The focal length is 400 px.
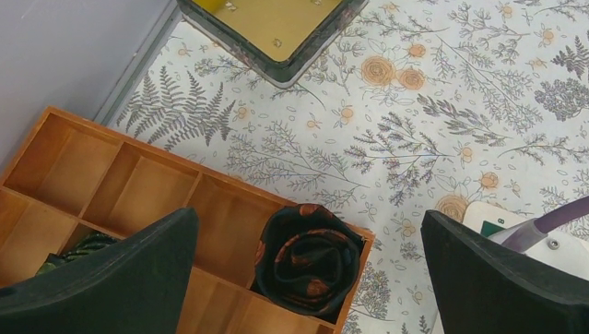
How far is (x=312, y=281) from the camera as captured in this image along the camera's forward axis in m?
0.34

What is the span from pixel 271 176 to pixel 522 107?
29.6cm

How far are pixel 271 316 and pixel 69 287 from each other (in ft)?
1.06

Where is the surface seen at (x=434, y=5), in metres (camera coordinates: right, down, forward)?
(0.175, -0.202, 0.483)

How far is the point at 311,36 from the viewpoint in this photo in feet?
1.36

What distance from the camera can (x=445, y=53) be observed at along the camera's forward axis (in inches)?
18.19

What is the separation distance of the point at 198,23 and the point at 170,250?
40.4cm

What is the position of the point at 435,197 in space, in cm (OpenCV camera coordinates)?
(14.9, 3.3, 41.1)

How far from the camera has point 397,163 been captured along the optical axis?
16.67 inches

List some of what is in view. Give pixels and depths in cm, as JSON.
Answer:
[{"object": "wooden tray", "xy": [109, 186], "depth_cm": 39.5}]

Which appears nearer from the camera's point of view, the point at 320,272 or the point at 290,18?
the point at 320,272

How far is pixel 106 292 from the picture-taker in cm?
8.6

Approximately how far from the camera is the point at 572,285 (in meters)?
0.07

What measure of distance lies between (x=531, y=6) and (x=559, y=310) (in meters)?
0.54

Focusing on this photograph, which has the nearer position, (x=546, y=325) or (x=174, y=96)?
(x=546, y=325)

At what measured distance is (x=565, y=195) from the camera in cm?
40.6

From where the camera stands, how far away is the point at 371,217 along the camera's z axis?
407 mm

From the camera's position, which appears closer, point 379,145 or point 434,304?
point 434,304
